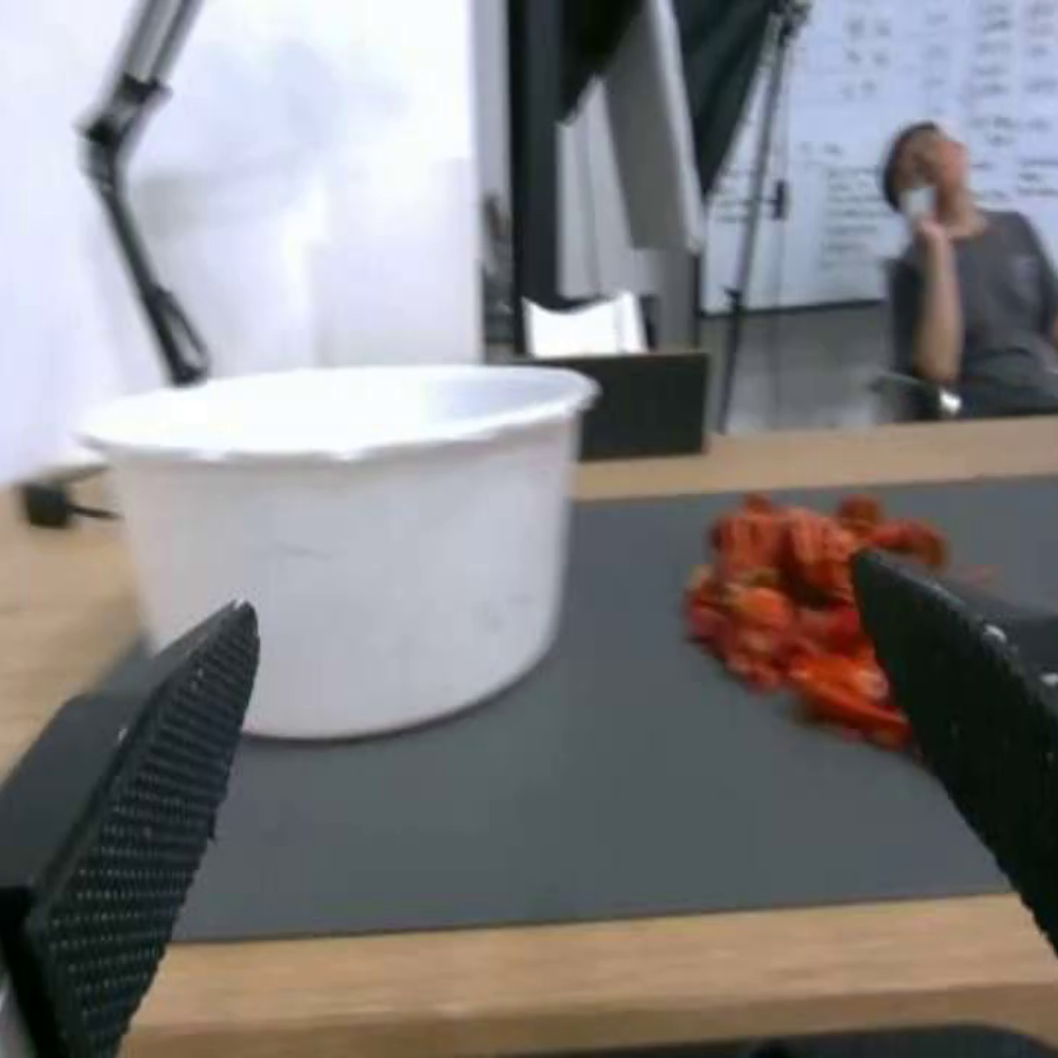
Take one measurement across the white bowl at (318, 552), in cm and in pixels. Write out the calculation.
Real size ≈ 16.9 cm
Edges: (132, 559), (565, 545)
Size in pixels = √((565 − 132)² + (559 − 545)²) = 433 px
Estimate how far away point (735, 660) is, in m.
0.302
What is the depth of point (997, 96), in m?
2.469
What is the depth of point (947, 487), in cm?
55.1
